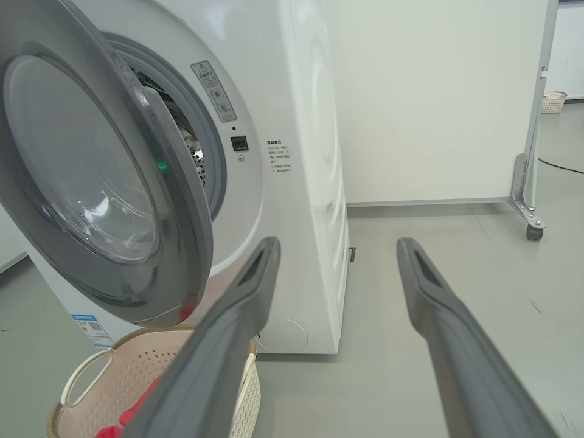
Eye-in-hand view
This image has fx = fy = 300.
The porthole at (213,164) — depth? 18.0 inches
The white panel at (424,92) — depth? 33.7 inches
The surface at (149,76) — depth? 16.4 inches
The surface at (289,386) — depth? 22.5 inches
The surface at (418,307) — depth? 3.3 inches
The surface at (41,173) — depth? 21.0 inches
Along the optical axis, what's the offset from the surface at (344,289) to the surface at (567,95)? 63.6 inches
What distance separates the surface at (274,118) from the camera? 15.5 inches
